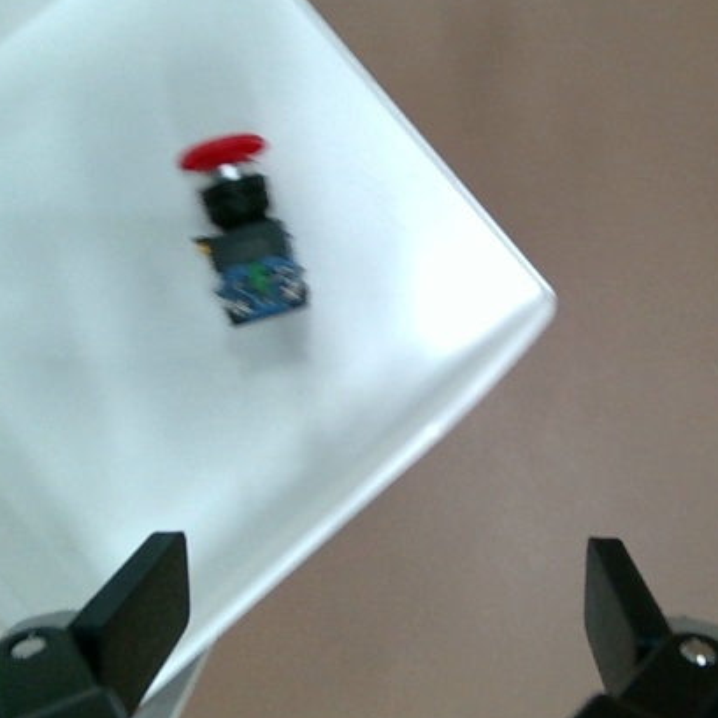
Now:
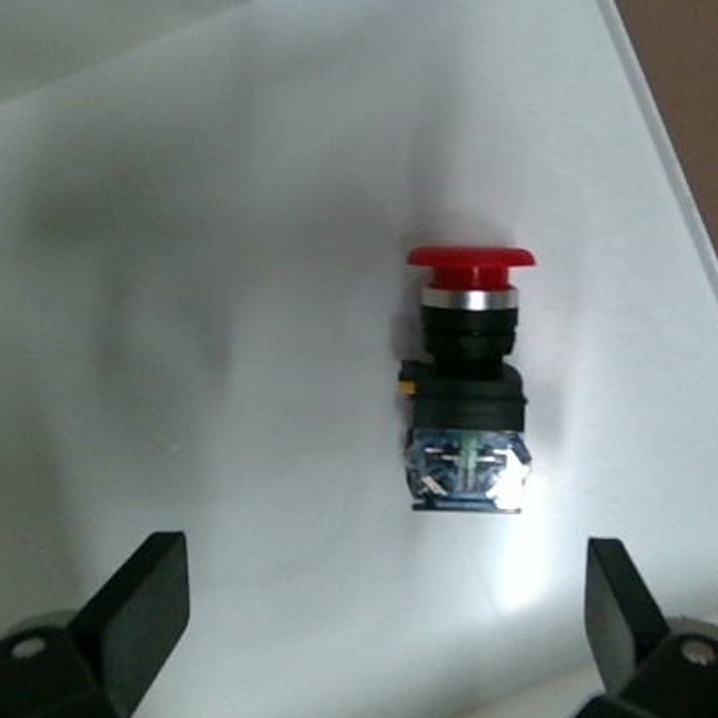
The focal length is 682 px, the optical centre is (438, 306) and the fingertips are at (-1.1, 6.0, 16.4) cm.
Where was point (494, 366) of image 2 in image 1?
[258, 215]
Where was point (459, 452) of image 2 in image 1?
[251, 278]
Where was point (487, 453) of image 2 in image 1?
[270, 273]
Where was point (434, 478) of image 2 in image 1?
[242, 303]
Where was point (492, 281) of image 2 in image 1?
[238, 160]
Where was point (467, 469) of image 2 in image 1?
[261, 288]
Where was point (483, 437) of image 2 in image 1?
[264, 263]
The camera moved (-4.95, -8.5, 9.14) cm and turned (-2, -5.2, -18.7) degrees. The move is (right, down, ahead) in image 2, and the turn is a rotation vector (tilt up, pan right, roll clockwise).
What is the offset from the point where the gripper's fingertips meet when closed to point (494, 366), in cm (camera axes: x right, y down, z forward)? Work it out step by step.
Match in image 1: (258, 215)
Lens distortion: small
Corrected for the turn = (258, 215) rotated by (2, 5.2, 18.7) degrees = (363, 150)
Shift in y = 150 − 366 = -216 px
Pixels from centre = 150 − 306 = -156 px
Depth = (focal length × move down − pixels from centre × move ahead) / shift = (682 × (-8.5) − (-156) × 9.14) / (-216) = (-5797 − (-1425.84)) / (-216) = -4371.16 / (-216) = 20.2 cm
Right of the camera = (x − centre x) × depth / focal length = (494 − 438) × 20.2 / 682 = 1.7 cm
Down from the camera = (y − centre y) × depth / focal length = (366 − 306) × 20.2 / 682 = 1.8 cm
Offset = (right, down, depth) − fingertips = (1.7, 1.8, 20.2) − (-1.1, 6.0, 16.4) = (2.8, -4.2, 3.8) cm
Between the fingers? no
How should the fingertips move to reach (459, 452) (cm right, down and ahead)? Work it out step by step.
Match in image 1: (251, 278)
Lens distortion: small
Corrected for the turn = (251, 278) rotated by (2, 5.2, 18.7) degrees = (337, 208)
Shift in y = 208 − 452 = -244 px
Pixels from centre = 208 − 306 = -98 px
Depth = (focal length × move down − pixels from centre × move ahead) / shift = (682 × (-8.5) − (-98) × 9.14) / (-244) = (-5797 − (-895.72)) / (-244) = -4901.28 / (-244) = 20.1 cm
Right of the camera = (x − centre x) × depth / focal length = (459 − 438) × 20.1 / 682 = 0.6 cm
Down from the camera = (y − centre y) × depth / focal length = (452 − 306) × 20.1 / 682 = 4.3 cm
Offset = (right, down, depth) − fingertips = (0.6, 4.3, 20.1) − (-1.1, 6.0, 16.4) = (1.7, -1.7, 3.7) cm
Between the fingers? no
